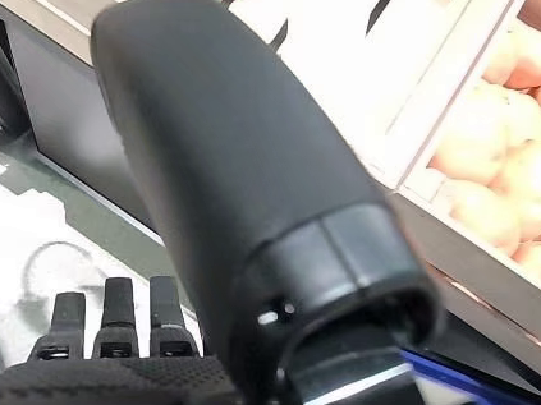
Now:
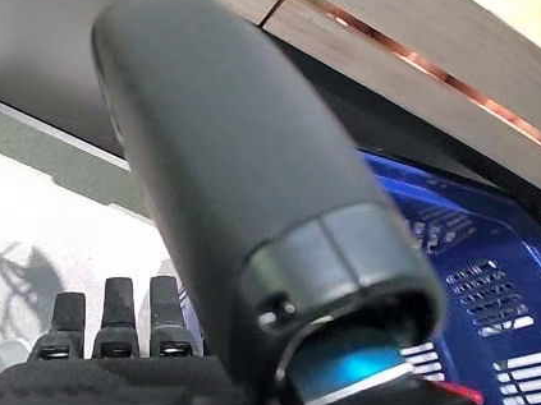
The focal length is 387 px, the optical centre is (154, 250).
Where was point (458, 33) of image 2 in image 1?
[511, 287]
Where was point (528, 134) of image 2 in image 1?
out of view
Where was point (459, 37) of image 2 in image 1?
[513, 289]
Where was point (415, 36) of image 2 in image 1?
[468, 274]
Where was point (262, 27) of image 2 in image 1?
hidden
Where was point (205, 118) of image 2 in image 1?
moved
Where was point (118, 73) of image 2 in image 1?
on the gripper
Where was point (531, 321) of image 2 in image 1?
out of view
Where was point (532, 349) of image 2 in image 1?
out of view
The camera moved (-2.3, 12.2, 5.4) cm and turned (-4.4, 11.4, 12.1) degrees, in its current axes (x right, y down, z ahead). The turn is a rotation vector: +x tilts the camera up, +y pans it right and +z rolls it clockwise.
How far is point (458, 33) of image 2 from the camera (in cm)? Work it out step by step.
Same point in image 1: (511, 287)
Lens distortion: small
Without the rotation = (511, 287) rotated by (4.4, -11.4, -12.1) degrees = (387, 196)
Disparity in y = 196 - 33 = 163 px
Pixels from centre = 196 - 250 = -54 px
Depth = (focal length * move down - pixels from centre * move ahead) / disparity = (387 * 12.2 - (-54) * 5.4) / 163 = (4721.4 - (-291.6)) / 163 = 5013 / 163 = 30.8 cm
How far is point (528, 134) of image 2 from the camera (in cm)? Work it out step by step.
Same point in image 1: out of view, so can't triangulate
Estimated depth ≈ 37.3 cm
